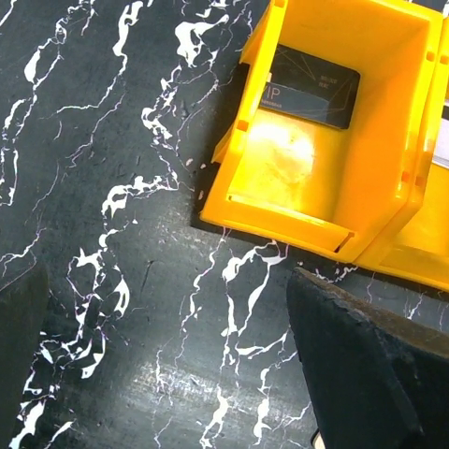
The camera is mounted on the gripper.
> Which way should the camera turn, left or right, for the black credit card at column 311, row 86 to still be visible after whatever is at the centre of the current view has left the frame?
Right.
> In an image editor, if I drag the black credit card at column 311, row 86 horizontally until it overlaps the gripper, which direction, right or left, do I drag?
Left.
